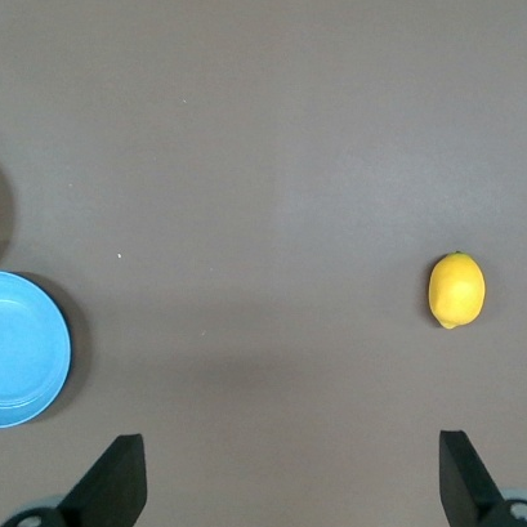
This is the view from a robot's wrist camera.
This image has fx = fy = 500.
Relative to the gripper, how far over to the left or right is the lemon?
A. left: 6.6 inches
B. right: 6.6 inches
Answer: B
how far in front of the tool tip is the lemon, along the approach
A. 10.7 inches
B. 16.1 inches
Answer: B
